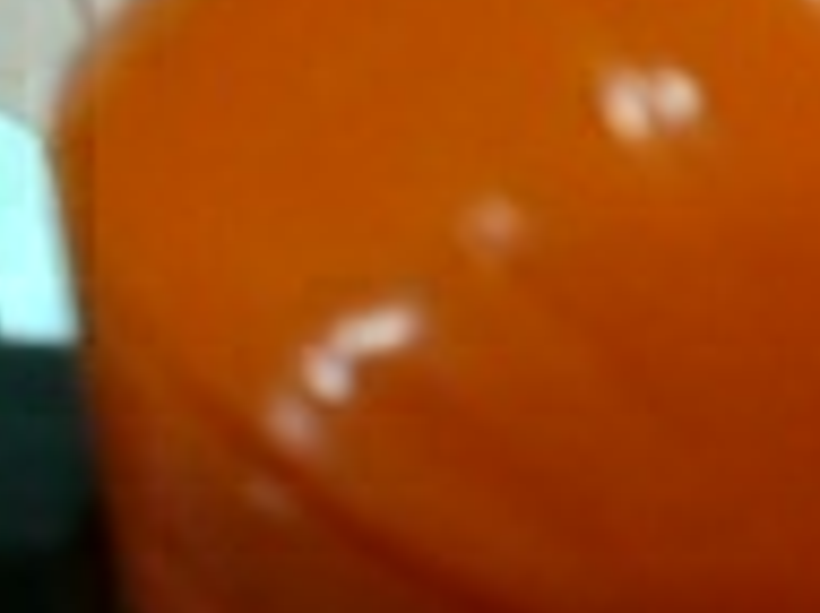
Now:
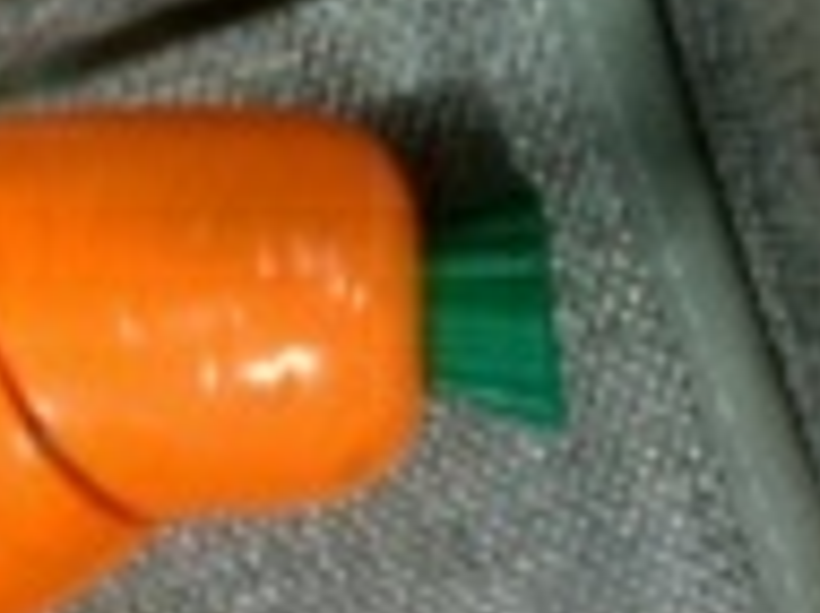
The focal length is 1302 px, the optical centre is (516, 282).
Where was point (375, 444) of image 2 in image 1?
out of view
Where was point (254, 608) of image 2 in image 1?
out of view
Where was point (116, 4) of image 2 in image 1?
out of view
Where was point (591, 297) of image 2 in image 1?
out of view
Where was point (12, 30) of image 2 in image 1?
out of view
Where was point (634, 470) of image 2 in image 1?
out of view
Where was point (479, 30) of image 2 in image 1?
out of view
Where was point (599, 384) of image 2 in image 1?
out of view
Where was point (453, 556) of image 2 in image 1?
out of view
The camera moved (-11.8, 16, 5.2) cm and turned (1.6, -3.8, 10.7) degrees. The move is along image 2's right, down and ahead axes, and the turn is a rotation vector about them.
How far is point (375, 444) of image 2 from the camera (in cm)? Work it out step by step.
Same point in image 1: out of view, so can't triangulate
Depth by eye ≈ 10.1 cm
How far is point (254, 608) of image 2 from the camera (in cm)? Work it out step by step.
Same point in image 1: out of view, so can't triangulate
Depth by eye ≈ 13.2 cm
